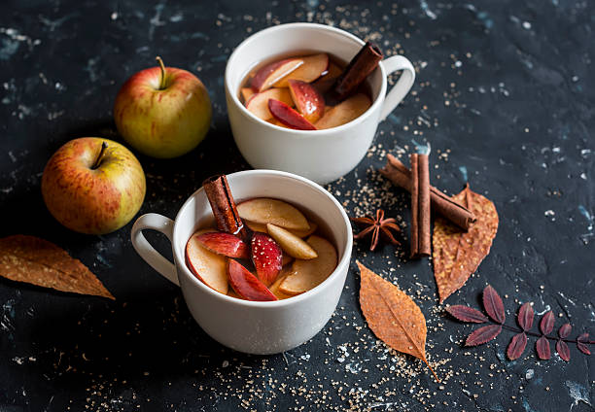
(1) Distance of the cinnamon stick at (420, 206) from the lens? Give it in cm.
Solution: It's roughly 70.2 centimetres from the lens.
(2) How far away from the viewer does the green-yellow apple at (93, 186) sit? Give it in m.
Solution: Around 0.663 metres.
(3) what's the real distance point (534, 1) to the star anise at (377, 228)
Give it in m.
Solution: That's roughly 0.295 metres.
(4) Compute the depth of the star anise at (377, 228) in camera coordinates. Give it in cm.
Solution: Estimated at 68.9 centimetres.
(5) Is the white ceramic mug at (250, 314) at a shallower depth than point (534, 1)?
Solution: Yes.
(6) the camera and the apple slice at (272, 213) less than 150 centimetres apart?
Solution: Yes.
